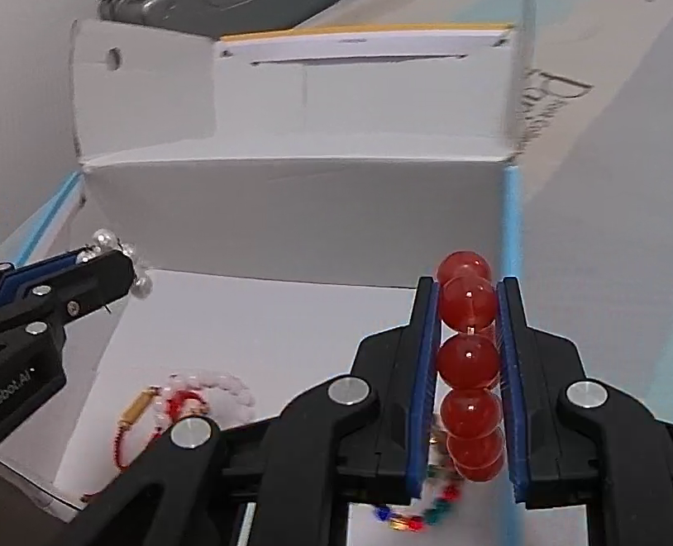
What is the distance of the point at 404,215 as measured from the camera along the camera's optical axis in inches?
12.57

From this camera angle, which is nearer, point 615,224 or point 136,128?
point 615,224

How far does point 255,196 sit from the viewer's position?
0.344 meters

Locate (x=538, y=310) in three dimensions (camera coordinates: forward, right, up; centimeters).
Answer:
(33.3, 13.7, -2.9)

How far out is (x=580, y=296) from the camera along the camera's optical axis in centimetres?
32.9

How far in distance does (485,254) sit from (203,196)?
202mm

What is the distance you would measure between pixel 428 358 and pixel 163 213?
13.31 inches

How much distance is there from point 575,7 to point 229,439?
0.795 meters

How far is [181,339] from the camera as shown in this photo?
398 millimetres

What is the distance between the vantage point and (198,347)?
1.275 ft

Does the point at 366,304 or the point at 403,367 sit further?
the point at 366,304

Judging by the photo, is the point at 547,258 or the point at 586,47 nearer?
the point at 547,258

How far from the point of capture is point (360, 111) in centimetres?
51.0

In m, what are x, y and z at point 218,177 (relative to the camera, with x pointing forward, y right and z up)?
(0.339, -0.082, 0.062)

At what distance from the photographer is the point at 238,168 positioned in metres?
0.328

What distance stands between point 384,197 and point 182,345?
20.5 cm

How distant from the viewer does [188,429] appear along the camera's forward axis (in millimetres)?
76
